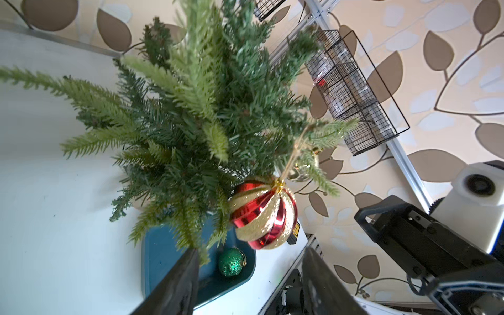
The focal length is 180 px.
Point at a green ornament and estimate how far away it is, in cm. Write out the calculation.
Location: (231, 258)
Edges: (218, 265), (245, 258)
Apparent size = sqrt((245 - 218)^2 + (265 - 258)^2) = 28 px
True size: about 6.3 cm
Distance = focal length * true size / apparent size = 180 * 6.3 / 28 = 40.5 cm
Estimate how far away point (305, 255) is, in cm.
8.8
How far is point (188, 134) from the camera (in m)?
0.22
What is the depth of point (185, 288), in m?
0.08
